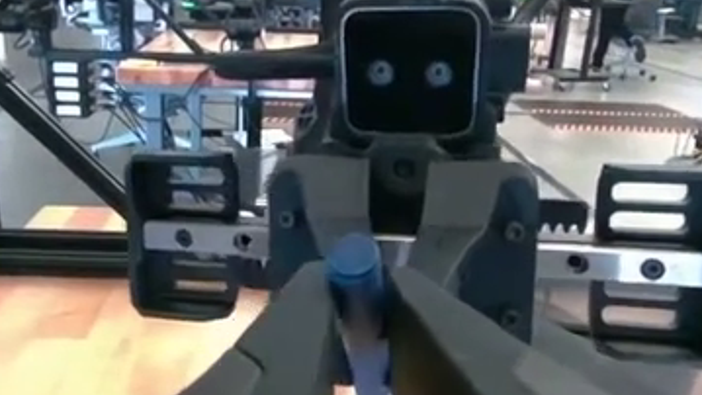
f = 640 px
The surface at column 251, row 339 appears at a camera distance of 3.0 inches.
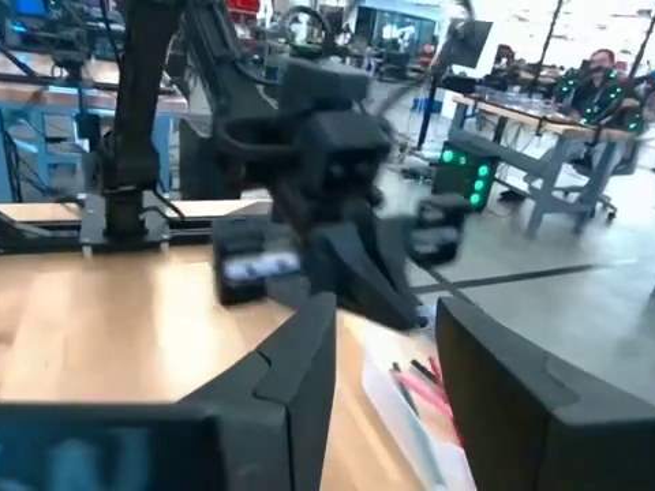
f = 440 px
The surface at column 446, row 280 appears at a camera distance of 98.1 inches.
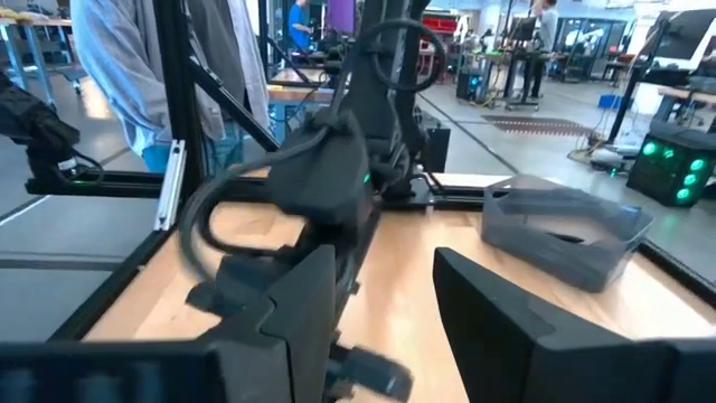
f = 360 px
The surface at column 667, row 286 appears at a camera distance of 18.8 inches.
